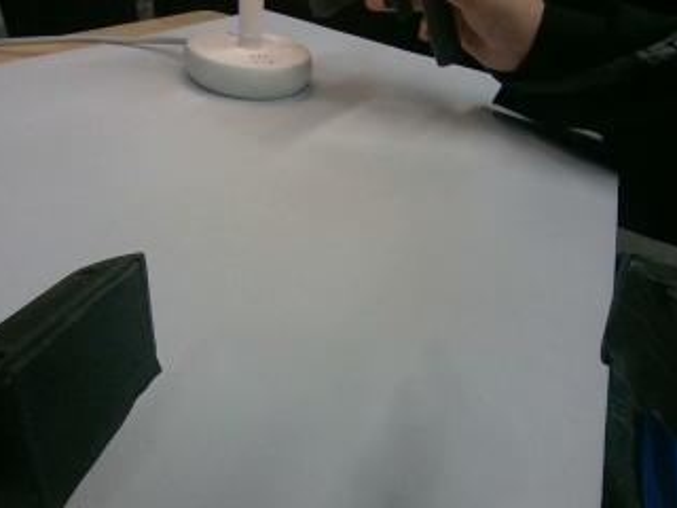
The range offset of point (7, 195) beyond point (379, 473) is 9 cm.
Of point (553, 85) and point (335, 66), the one nearer the lens is point (553, 85).
In this image, the depth of point (669, 106) is roughly 36 cm.
The real-world distance between point (669, 106) and point (379, 473) is approximately 37 cm.
The distance from the camera to point (166, 140) is 33 cm.
The distance between the lens and point (625, 47) is 35 cm.
